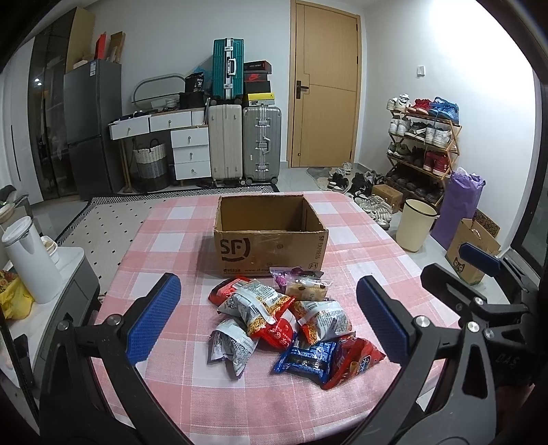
(1) Estimate the distance between the camera and the empty box at (270, 233). Give it in centimeters.
Solution: 43
(2) Note to self: check how much farther the surface at (242, 120) is from the camera than the open brown cardboard box at (270, 253). Give it in centimeters.
Solution: 192
(3) The surface at (224, 101) vs the surface at (270, 369), which is nearer the lens?
Solution: surface at (270, 369)
(4) Need depth of the surface at (304, 125) from the camera. Give it in centimeters.
Solution: 323
(5) From the camera, how far is the surface at (196, 206), in centimeters?
Solution: 82
